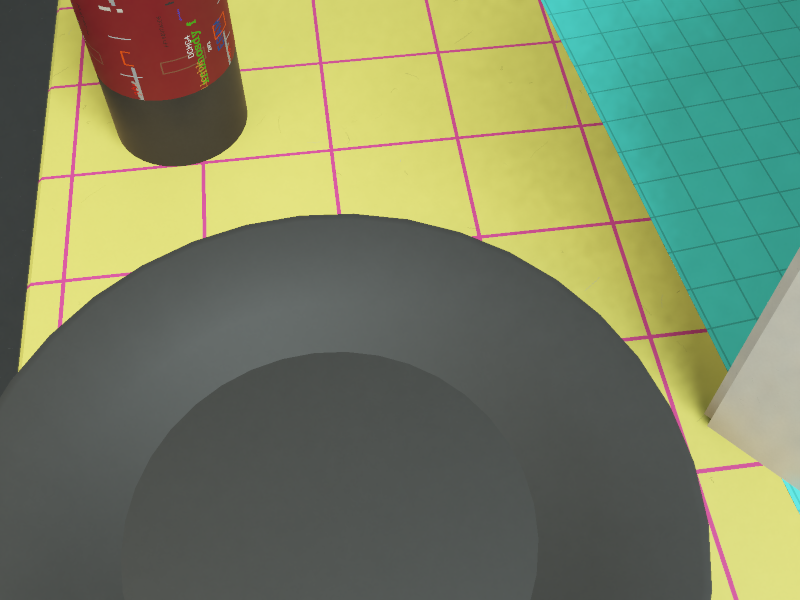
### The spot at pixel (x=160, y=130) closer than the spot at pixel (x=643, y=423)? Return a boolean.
false

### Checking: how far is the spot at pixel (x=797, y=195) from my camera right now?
16.2 in

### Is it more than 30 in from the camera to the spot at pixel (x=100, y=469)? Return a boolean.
false

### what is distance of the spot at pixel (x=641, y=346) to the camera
14.5 in

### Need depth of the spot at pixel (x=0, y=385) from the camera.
45.0 in

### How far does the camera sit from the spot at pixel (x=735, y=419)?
13.2 in

